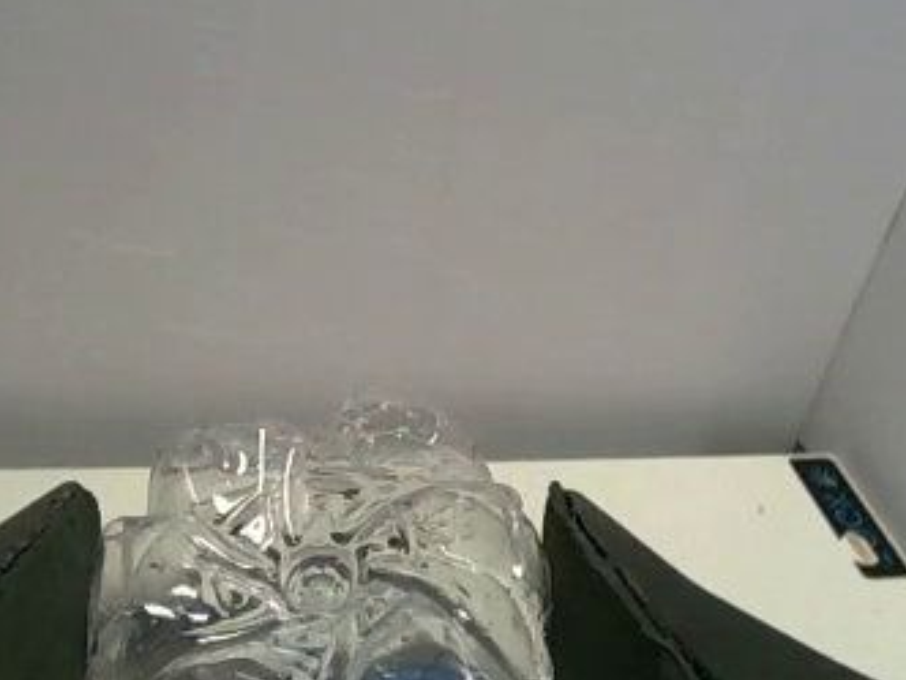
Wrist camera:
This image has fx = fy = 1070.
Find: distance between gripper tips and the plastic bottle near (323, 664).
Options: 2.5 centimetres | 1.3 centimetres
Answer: 2.5 centimetres
